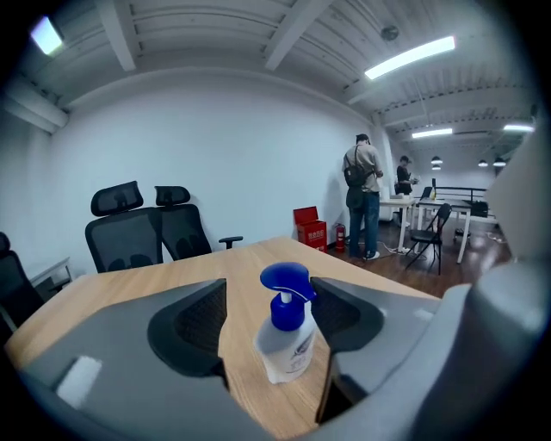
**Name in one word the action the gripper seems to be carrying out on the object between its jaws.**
Grasping

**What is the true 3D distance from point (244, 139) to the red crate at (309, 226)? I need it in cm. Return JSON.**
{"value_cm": 114.7}

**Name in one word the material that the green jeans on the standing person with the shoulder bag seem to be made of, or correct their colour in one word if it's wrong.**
Blue

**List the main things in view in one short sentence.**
A pump bottle, a wooden table, office chairs, a red box, a fire extinguisher, desks and two people are in view.

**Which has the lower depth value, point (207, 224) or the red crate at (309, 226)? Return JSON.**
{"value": "point (207, 224)"}

